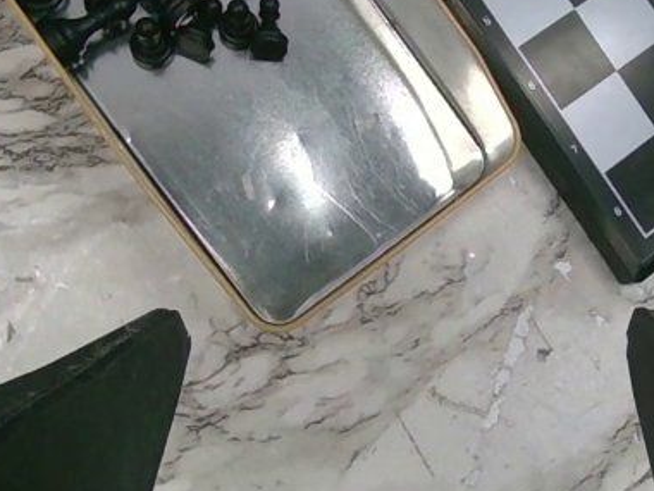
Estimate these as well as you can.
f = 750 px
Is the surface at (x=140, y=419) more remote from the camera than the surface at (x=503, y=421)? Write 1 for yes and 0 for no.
0
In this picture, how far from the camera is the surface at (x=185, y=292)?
11.7 inches
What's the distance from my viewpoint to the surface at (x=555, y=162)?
12.0 inches
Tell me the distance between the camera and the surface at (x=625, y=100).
11.8 inches
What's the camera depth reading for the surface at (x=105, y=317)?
11.6 inches
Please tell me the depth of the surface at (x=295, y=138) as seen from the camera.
11.9 inches
